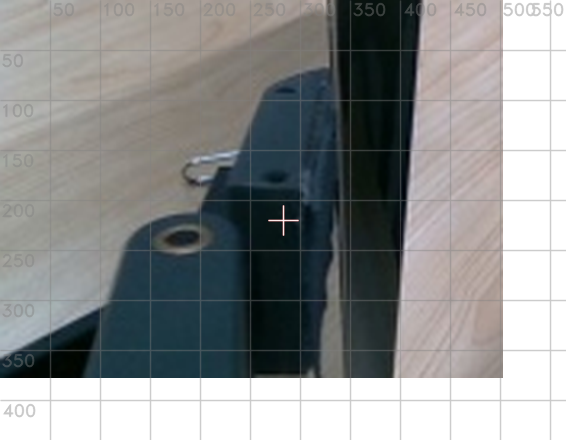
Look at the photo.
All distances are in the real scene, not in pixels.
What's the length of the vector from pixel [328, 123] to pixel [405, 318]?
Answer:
Straight line: 23.3 cm.
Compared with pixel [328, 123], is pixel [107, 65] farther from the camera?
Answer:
yes
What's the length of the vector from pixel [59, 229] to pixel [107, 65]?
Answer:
10.2 cm or so.
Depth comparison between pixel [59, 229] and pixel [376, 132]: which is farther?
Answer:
Pixel [59, 229] is the more distant one.
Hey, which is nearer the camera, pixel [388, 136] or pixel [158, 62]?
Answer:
Should be pixel [388, 136].
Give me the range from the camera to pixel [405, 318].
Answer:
Pixel [405, 318] sits about 31.2 cm away.
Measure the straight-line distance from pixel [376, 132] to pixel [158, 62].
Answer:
30.0 cm
